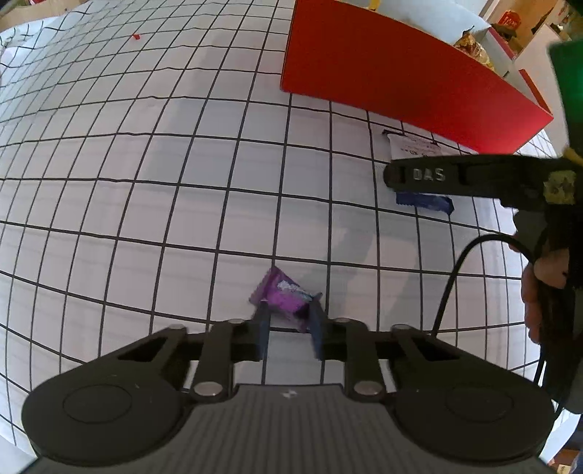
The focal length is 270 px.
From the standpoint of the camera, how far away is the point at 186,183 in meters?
0.191

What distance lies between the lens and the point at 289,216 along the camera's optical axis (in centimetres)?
19.4

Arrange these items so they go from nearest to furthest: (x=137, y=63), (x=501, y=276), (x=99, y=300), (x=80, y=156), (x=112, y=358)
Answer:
(x=112, y=358) → (x=99, y=300) → (x=80, y=156) → (x=501, y=276) → (x=137, y=63)

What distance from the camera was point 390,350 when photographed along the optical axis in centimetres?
8.8

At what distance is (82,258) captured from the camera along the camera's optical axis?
0.529ft

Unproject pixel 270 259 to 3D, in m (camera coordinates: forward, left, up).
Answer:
(0.183, 0.012, -0.011)

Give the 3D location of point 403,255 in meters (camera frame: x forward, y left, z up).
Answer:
(0.198, -0.089, -0.009)

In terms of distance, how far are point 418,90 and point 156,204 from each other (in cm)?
24.0

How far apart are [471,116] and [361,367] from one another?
26.4 cm

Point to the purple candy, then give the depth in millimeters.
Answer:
(284, 295), 168 millimeters

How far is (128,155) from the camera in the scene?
19.1 centimetres

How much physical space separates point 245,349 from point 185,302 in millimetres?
90

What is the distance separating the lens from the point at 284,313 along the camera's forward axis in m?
0.167

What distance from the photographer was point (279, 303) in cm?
16.6

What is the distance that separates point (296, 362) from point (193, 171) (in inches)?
6.12

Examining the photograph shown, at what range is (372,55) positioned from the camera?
17.3 centimetres

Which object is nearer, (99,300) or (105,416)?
(105,416)

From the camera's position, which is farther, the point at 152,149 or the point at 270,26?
the point at 270,26
